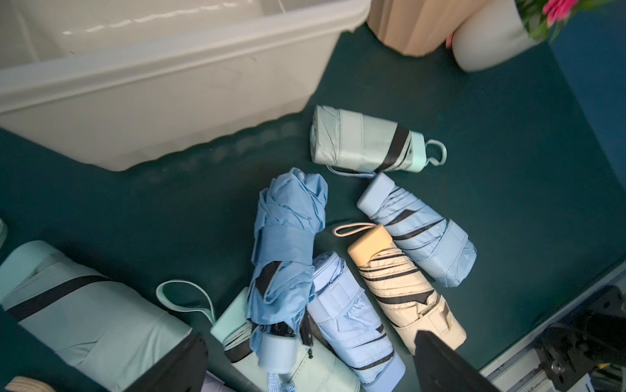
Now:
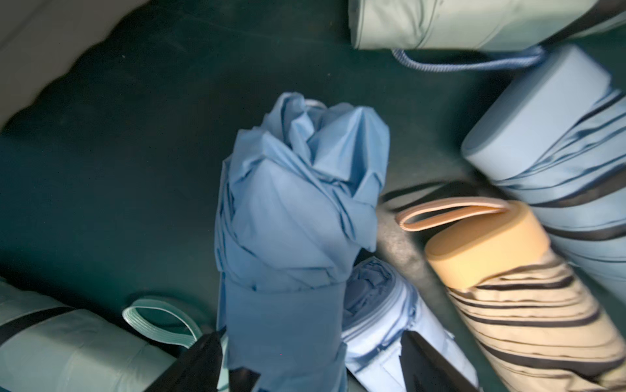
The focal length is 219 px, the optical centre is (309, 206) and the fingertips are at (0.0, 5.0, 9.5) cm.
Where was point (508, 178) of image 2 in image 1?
[374, 214]
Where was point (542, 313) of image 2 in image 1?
[397, 269]
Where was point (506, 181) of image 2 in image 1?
[373, 216]
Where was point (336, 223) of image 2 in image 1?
[312, 208]
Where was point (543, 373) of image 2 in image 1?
[406, 306]
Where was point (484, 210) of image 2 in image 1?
[367, 226]
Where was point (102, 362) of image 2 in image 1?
[145, 311]
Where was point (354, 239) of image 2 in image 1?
[317, 215]
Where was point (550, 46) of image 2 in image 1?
[376, 172]
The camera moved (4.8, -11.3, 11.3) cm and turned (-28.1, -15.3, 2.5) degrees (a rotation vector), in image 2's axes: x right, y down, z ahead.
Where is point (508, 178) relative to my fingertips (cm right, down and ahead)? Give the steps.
Match in image 1: (374, 214)
Lens distortion: small
With the camera's turn undone = (374, 214) rotated by (28.1, 15.3, -2.5) degrees = (457, 86)
Shift in y = 86 - 178 = -92 px
Pixels from centre = 86 - 206 = -120 px
Depth = (focal length * move down - pixels from centre * move ahead) / shift = (219 * (-11.3) - (-120) * 11.3) / (-92) = (-2474.7 - (-1356)) / (-92) = -1118.7 / (-92) = 12.2 cm
Right of the camera = (x - centre x) * depth / focal length = (508 - 309) * 12.2 / 219 = 11.1 cm
Down from the camera = (y - centre y) * depth / focal length = (178 - 206) * 12.2 / 219 = -1.6 cm
From the fingertips = (right, down, depth) - fingertips = (11.1, -1.6, 12.2) - (0.0, 5.0, 9.5) = (11.1, -6.6, 2.7) cm
Between the fingers? no
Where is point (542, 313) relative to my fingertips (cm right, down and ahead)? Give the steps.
Match in image 1: (397, 269)
Lens distortion: small
With the camera's turn undone = (397, 269) rotated by (28.1, 15.3, -2.5) degrees = (474, 154)
Shift in y = 154 - 313 = -159 px
Pixels from centre = 154 - 206 = -52 px
Depth = (focal length * move down - pixels from centre * move ahead) / shift = (219 * (-11.3) - (-52) * 11.3) / (-159) = (-2474.7 - (-587.6)) / (-159) = -1887.1 / (-159) = 11.9 cm
Right of the camera ~ 12.7 cm
Down from the camera ~ 5.4 cm
From the fingertips = (right, down, depth) - fingertips = (12.7, 5.4, 11.9) - (0.0, 5.0, 9.5) = (12.7, 0.4, 2.4) cm
Between the fingers? no
